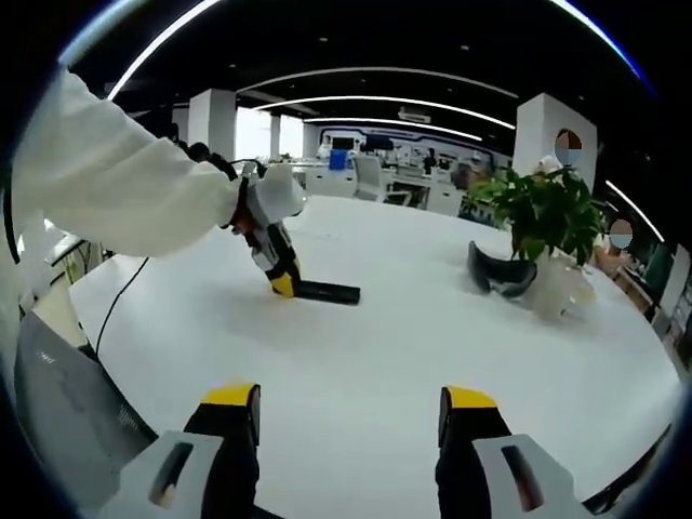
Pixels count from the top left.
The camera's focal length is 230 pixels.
Query: Camera distance of pixel [351, 284] (cm)?
Result: 41.6 centimeters
Query: Please estimate how far pixel [235, 347] lies from pixel [375, 262]. (Unit: cm)
Result: 34.2 centimeters
Query: At what distance from the camera does pixel [375, 262] appear (cm)?
Result: 50.3 centimeters
Query: Based on this photo, what's the distance between pixel [490, 189] and pixel [351, 284] (cm)?
Result: 42.9 centimeters
Query: Nearer to camera: pixel [199, 156], or pixel [350, 399]?
Result: pixel [350, 399]
